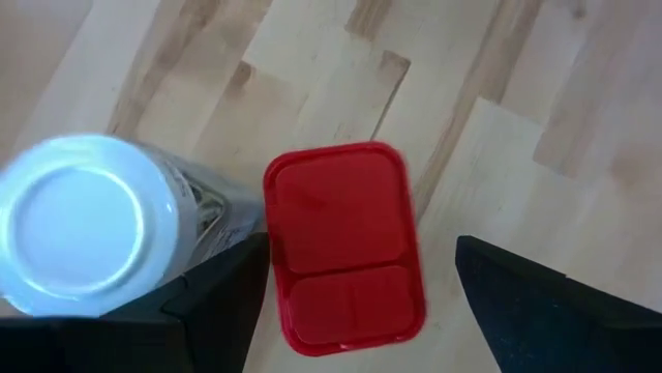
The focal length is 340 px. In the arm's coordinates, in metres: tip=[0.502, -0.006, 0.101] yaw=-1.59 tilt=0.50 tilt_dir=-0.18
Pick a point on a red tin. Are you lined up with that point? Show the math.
Red tin: pixel (344, 244)
Going straight down, the gripper lands at: (364, 248)
Offset right in the image ≈ -0.007 m
Offset up in the image ≈ 0.002 m
Image right, in the arm's axes = (cos(yaw), sin(yaw)) = (cos(-1.59), sin(-1.59)) = (-0.019, -1.000)
Image up, in the arm's axes = (-sin(yaw), cos(yaw)) = (1.000, -0.019)
Move = offset right × image right + offset up × image up = -0.007 × (-0.019, -1.000) + 0.002 × (1.000, -0.019) = (0.002, 0.007) m
Goal = tip + move = (0.502, -0.006) + (0.002, 0.007) = (0.504, 0.001) m
Length of the move = √(0.002² + 0.007²) = 0.007 m
Lined up (within 0.02 m)? 0.007 < 0.02, so yes
